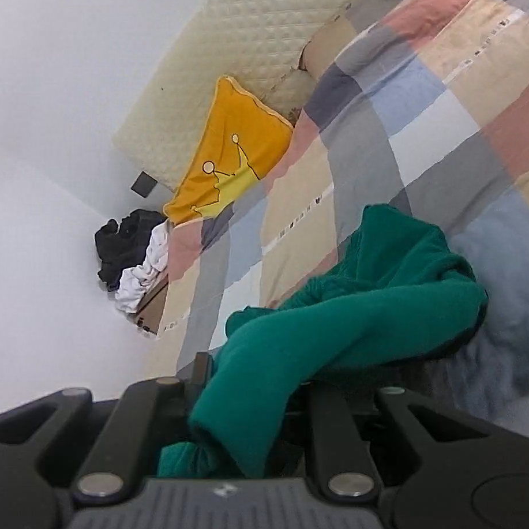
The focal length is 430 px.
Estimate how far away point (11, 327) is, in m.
1.582
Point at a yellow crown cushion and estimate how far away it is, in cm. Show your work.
Location: (247, 137)
Endpoints: (209, 217), (258, 100)
Span in the image = sqrt((258 - 209)^2 + (217 - 100)^2) = 127 px
Real span ≈ 43.8 cm
Distance from the camera = focal length * real span / span in the image = 430 * 43.8 / 127 = 148.3 cm
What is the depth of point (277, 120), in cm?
134.1
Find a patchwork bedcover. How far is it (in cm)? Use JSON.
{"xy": [510, 106], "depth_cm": 51.8}
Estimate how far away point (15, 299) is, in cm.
165.1
